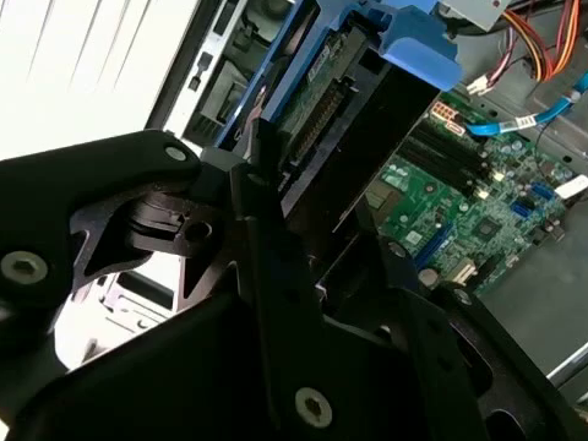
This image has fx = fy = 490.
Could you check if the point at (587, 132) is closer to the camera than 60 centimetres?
yes
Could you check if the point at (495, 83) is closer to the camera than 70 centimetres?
yes
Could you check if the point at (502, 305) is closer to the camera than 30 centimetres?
no
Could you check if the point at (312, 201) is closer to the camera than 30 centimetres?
yes
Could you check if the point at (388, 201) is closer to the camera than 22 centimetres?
no
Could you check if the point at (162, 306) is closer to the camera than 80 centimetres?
yes
